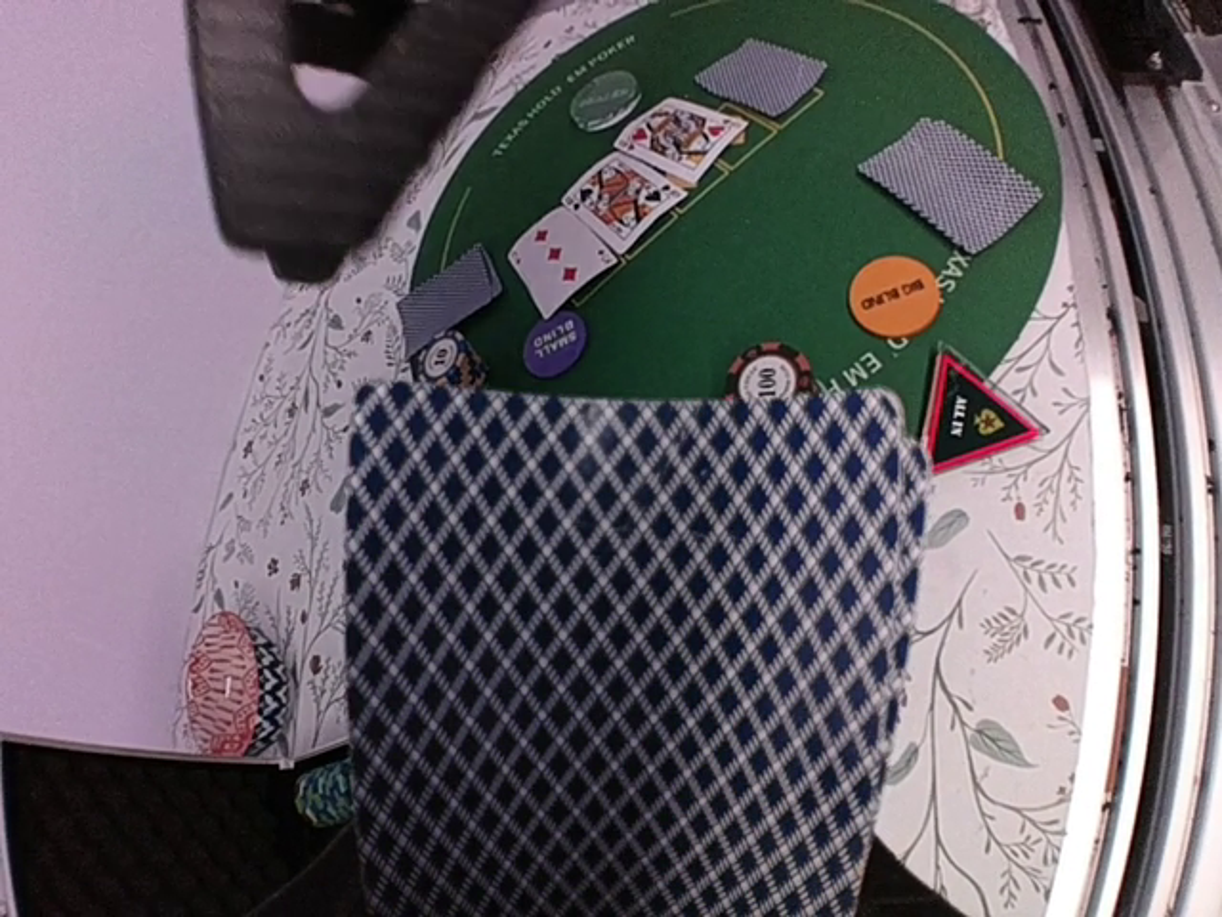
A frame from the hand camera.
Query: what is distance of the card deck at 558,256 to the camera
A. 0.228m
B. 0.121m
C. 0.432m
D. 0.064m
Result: C. 0.432m
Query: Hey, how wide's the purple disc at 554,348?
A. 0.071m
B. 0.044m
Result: B. 0.044m
